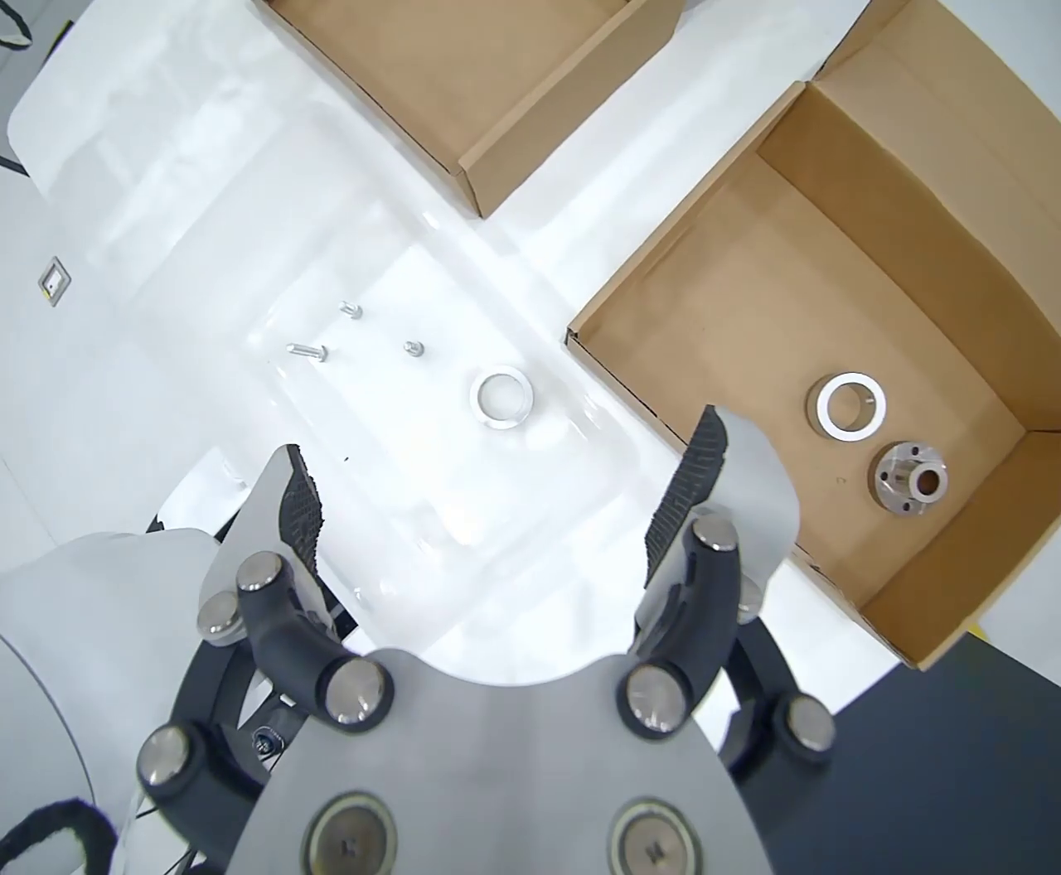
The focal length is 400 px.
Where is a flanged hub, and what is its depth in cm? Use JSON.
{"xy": [910, 479], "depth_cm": 26.4}
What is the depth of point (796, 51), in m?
0.279
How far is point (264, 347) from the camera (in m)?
0.345
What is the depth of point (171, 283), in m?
0.353
